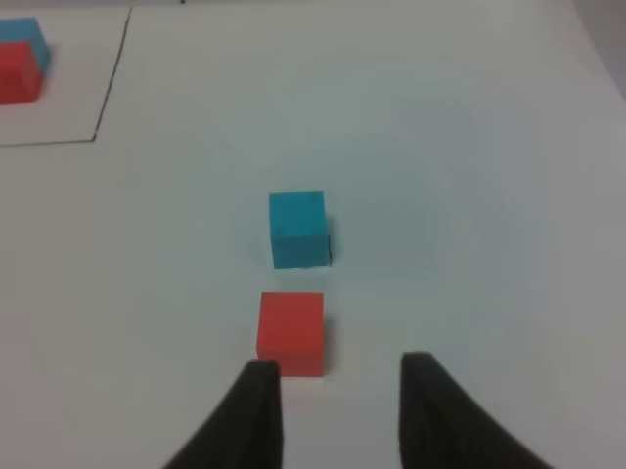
Does pixel (118, 255) or pixel (306, 106) sit farther from the camera? -> Pixel (306, 106)
Does pixel (343, 362) or pixel (347, 240) sit farther from the camera? -> Pixel (347, 240)
Find the depth of pixel (247, 268). -> Around 44.4 centimetres
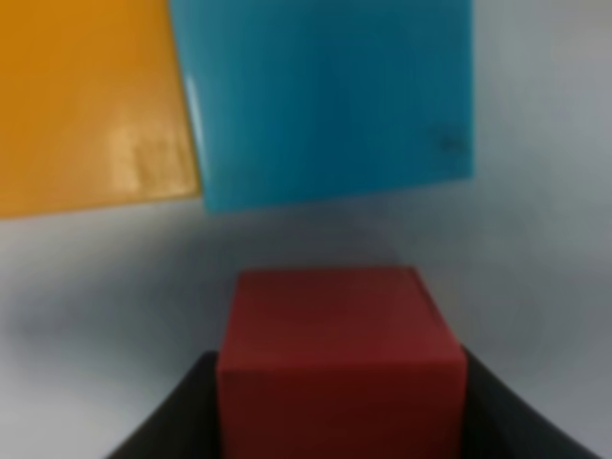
Does pixel (179, 327) or pixel (59, 109) sit farther from the camera? -> Pixel (179, 327)
Does pixel (85, 386) or pixel (173, 252) sit farther from the camera? -> Pixel (173, 252)
Find the depth of pixel (350, 40). -> Around 8.3 centimetres
